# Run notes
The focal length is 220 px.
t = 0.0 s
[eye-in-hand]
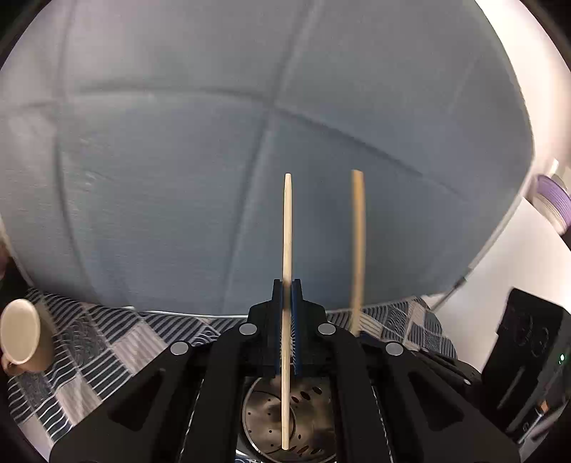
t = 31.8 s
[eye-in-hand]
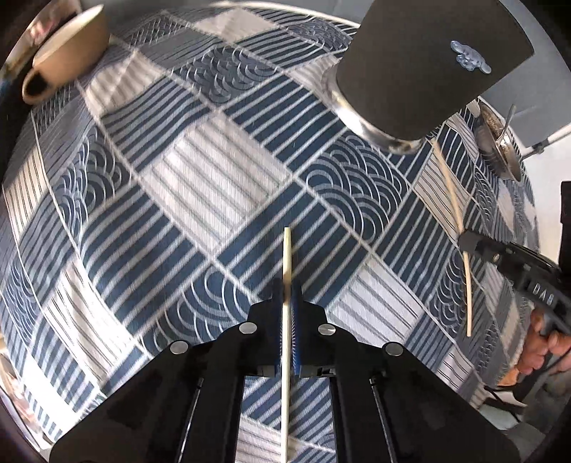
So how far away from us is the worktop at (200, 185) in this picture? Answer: 14.1 centimetres.
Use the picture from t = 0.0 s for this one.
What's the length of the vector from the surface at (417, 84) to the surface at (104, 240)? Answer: 36.9 centimetres.
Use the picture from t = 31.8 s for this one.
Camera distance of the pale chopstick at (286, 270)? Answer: 13.9 centimetres.
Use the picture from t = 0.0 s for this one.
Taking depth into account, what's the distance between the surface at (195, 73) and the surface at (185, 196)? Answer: 10.6 centimetres.
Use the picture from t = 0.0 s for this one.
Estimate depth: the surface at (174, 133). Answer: 14.3 centimetres.
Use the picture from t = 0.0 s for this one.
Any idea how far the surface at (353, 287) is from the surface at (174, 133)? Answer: 34.5 centimetres.
